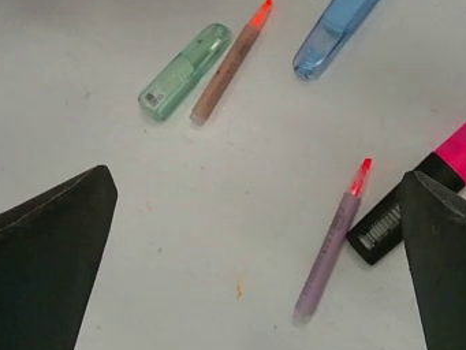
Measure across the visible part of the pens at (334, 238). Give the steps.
Real span ≈ 10.8 cm
Opposite edges: (299, 321), (369, 158)
Span in the image = √((369 - 299)² + (321 - 158)²) = 177 px
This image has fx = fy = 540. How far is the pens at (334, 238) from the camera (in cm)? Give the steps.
Depth = focal length · real span / span in the image = 540 · 10.8 / 177 = 32.9 cm
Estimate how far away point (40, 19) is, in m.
0.47
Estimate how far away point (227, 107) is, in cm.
38.4
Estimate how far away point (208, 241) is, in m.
0.36
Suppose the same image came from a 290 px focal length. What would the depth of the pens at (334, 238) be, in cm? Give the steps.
Depth = focal length · real span / span in the image = 290 · 10.8 / 177 = 17.7 cm
